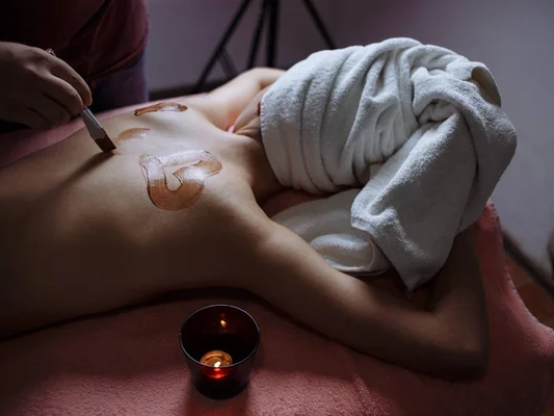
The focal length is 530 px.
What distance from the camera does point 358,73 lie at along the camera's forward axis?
90cm

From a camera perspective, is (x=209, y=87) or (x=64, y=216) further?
(x=209, y=87)

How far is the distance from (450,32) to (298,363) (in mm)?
1184

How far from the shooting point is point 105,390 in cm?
74

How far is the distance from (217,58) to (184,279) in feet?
4.23

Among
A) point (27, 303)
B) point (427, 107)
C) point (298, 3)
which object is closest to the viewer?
point (27, 303)

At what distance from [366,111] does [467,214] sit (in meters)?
0.24

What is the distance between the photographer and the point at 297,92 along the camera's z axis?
910mm

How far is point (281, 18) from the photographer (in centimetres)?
206

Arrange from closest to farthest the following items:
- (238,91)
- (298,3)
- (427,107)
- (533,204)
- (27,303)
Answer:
1. (27,303)
2. (427,107)
3. (238,91)
4. (533,204)
5. (298,3)

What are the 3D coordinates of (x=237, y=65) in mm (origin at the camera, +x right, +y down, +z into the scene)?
(-154, -558, 2068)

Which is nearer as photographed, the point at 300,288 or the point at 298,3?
the point at 300,288

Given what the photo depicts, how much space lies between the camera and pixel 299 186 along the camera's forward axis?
0.99 m

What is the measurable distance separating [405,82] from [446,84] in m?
0.08

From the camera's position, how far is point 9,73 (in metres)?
0.71

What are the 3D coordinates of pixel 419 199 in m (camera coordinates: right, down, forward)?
(0.22, -0.01, 0.81)

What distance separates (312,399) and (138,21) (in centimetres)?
80

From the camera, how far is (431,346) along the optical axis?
75 cm

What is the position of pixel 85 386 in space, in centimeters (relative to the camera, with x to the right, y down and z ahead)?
(-27, 25, 74)

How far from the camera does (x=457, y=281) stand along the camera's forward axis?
83 cm

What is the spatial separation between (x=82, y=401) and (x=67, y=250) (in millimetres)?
207

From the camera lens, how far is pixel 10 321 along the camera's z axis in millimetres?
745
